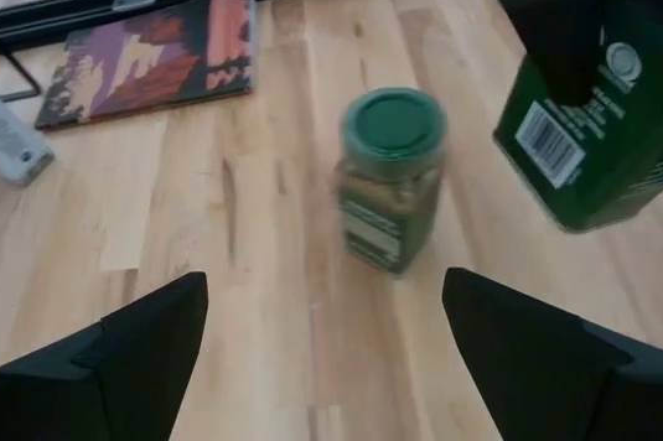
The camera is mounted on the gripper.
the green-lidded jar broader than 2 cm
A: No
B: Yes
B: Yes
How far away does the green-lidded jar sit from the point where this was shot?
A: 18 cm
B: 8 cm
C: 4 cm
A: 18 cm
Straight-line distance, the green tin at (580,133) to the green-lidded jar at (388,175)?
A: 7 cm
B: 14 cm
A: 7 cm
